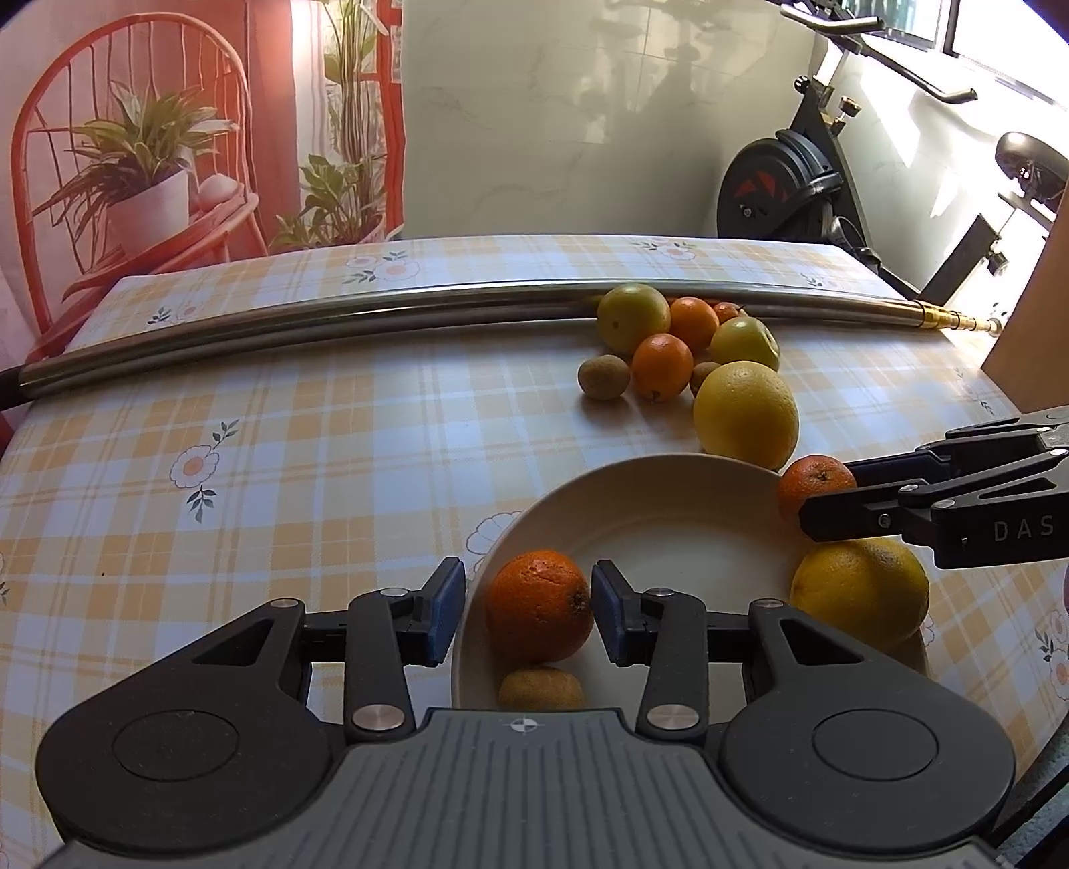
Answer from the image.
Q1. Is the orange or the long metal pole the nearer one?
A1. orange

Q2. Is the exercise bike or the bowl the nearer one?
A2. bowl

Q3. Jaw opening for the kiwi, in mm?
A3. 30

